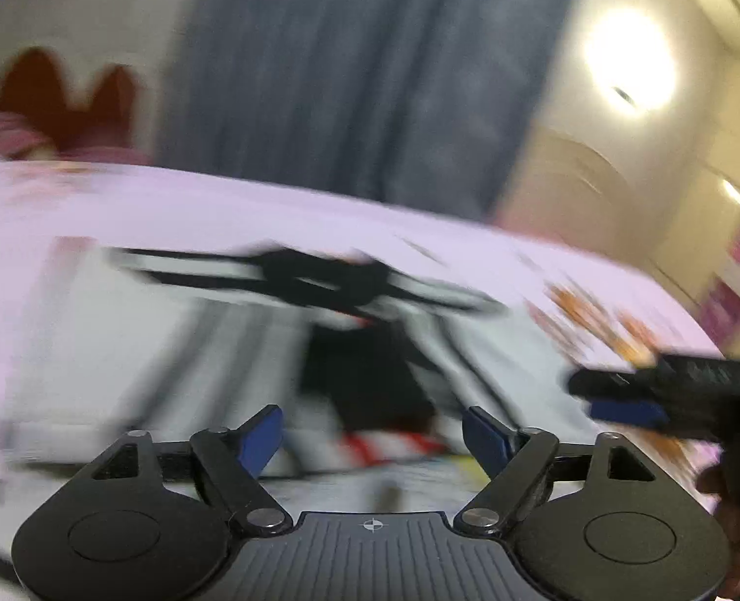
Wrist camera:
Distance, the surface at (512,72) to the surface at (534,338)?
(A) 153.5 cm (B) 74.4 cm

A

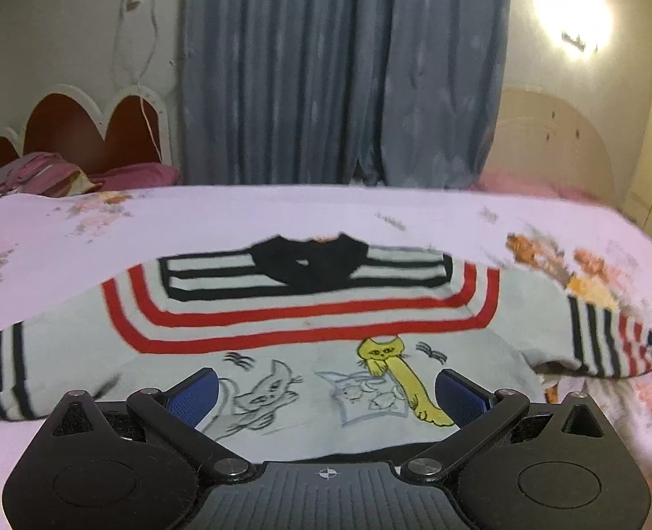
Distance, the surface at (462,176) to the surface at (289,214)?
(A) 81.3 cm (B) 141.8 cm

B

